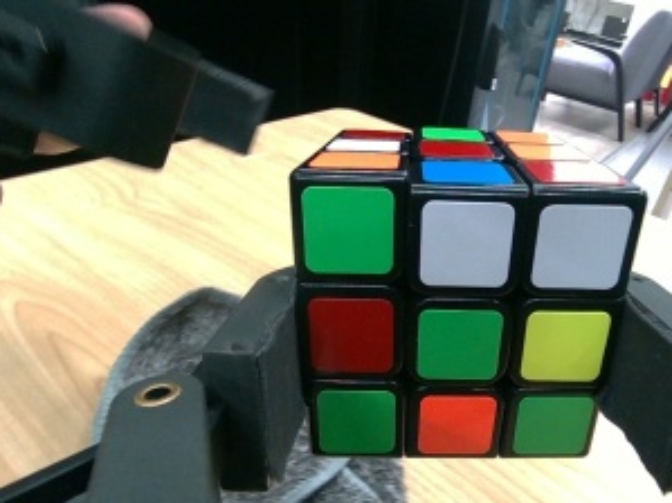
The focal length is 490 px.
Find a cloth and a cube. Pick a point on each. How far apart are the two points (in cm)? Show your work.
Cloth: at (162, 337), depth ≈ 24.0 cm
Cube: at (464, 304), depth ≈ 8.2 cm
Gap across the image ≈ 13.4 cm
Depth gap = 24.0 − 8.2 = 15.8 cm
Total distance = √(gap across the image² + depth gap²) = √(13.4² + 15.8²) = 20.7 cm
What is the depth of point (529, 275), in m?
0.081
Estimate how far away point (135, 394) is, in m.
0.063
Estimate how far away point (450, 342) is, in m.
0.085
